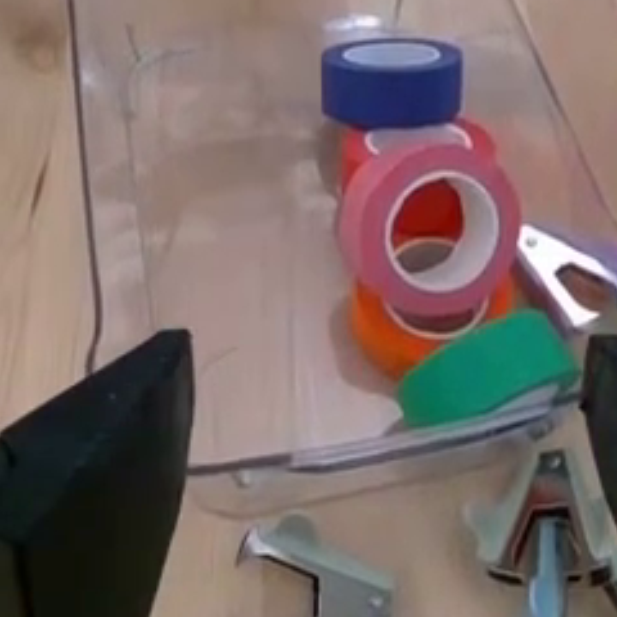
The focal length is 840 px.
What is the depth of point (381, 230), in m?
0.285
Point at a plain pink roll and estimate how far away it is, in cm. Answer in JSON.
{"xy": [451, 286], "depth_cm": 29.4}
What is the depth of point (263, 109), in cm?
39.6
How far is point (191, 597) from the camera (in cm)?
28.7
